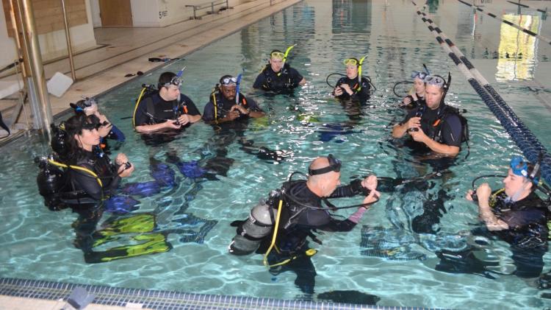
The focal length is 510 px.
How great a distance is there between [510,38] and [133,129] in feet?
37.4

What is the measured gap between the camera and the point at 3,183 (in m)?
4.68

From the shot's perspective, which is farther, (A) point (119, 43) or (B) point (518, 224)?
(A) point (119, 43)

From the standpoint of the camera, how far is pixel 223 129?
597 centimetres

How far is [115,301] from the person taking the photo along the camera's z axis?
269 centimetres

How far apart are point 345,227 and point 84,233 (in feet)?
6.31

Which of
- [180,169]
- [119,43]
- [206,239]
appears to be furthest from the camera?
[119,43]

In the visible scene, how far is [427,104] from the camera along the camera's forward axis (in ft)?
15.5

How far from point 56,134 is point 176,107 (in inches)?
66.9

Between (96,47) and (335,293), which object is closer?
(335,293)

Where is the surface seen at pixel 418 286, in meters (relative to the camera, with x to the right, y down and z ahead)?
(0.88, 0.81, 3.15)

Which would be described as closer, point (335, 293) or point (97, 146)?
point (335, 293)

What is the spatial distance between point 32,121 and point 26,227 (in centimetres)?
271

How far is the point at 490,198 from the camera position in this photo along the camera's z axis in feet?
11.8

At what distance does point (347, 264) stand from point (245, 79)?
19.9ft

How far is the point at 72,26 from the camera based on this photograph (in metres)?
11.9

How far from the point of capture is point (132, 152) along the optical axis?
5.42m

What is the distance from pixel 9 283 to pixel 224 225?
5.02 ft

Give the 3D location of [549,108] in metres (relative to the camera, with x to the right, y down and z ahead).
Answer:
(3.79, -0.64, 7.05)

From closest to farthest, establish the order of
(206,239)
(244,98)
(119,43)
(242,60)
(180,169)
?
(206,239) < (180,169) < (244,98) < (242,60) < (119,43)

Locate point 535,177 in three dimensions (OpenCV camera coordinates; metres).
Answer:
(1.62, 0.14, 3.17)

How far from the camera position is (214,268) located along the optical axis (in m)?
3.36

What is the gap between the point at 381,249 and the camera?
11.6 feet
